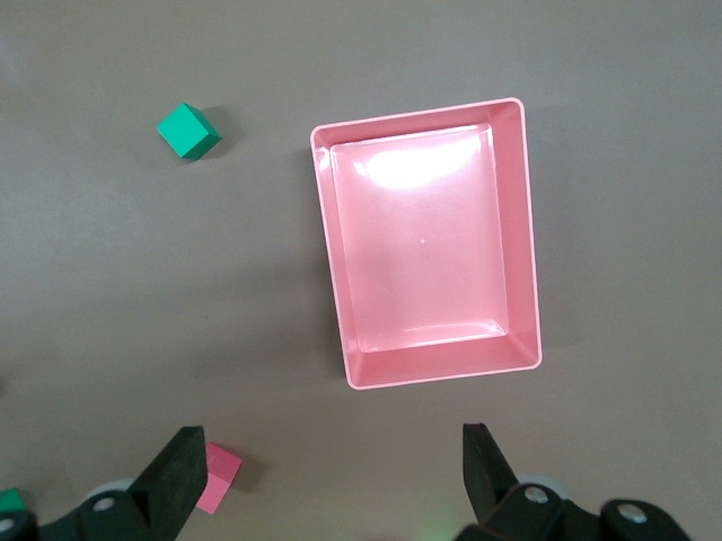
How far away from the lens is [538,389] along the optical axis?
2.109ft

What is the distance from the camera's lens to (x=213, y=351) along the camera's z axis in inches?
25.52

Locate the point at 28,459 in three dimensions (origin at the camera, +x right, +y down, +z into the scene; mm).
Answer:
(-535, 299, 691)

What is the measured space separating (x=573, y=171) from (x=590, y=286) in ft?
0.534

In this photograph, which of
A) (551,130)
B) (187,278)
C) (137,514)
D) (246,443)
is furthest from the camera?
(246,443)

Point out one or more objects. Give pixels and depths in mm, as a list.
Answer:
- pink bin [519, 244]: 545 mm

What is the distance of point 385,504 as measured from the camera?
0.686m

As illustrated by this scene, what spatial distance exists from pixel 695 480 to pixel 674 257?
1.157ft

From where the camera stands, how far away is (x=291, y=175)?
598 millimetres

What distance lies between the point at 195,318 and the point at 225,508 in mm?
320

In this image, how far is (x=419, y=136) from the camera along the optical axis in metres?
0.583

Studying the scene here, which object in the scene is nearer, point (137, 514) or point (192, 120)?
point (137, 514)

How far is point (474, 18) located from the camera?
555mm

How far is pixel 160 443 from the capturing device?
0.679m

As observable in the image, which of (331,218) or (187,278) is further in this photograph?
(187,278)

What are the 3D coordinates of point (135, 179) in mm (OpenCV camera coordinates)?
(-318, -129, 606)

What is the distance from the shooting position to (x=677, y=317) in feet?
2.022

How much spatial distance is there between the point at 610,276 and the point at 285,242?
45.9cm
